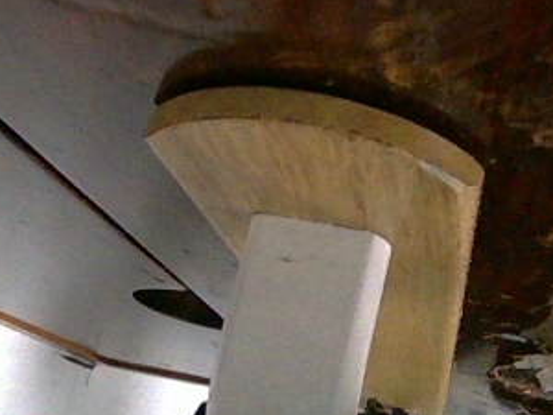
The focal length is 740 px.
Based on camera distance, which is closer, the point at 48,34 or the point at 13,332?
the point at 48,34

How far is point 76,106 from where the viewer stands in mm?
71

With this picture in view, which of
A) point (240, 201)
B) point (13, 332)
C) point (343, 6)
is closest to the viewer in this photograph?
point (343, 6)

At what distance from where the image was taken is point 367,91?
2.33 inches

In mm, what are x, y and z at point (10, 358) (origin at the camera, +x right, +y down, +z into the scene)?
(-103, 58, 273)

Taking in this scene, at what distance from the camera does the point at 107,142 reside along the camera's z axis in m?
0.08

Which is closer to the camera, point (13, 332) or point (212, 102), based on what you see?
point (212, 102)

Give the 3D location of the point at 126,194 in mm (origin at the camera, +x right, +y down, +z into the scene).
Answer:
(-19, -2, 92)

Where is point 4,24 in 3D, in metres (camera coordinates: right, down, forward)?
(-0.022, -0.015, 0.060)

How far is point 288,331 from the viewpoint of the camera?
7.3cm

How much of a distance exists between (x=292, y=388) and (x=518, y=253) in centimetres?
3.1

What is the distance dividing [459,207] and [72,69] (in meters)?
0.04

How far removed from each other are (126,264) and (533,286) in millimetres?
72

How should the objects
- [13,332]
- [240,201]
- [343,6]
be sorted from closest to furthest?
[343,6], [240,201], [13,332]

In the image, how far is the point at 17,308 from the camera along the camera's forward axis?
0.22m

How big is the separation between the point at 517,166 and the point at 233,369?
0.03 meters

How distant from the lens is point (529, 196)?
0.07 metres

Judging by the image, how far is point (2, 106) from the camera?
75mm

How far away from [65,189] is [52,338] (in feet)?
0.66

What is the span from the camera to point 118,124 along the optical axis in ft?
0.24

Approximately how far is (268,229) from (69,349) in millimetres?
252

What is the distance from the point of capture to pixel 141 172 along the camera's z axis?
8.3 cm

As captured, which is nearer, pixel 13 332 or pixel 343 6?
pixel 343 6
